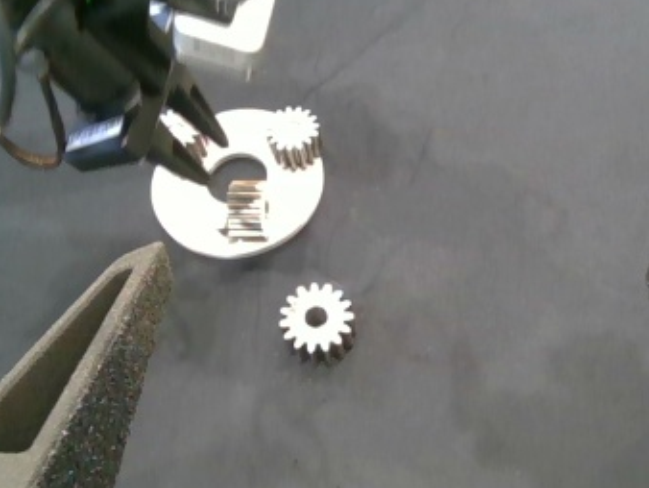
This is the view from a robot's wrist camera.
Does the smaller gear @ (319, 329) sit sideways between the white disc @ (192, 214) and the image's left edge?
no
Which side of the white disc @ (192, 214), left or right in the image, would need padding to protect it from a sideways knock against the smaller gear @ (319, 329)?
right
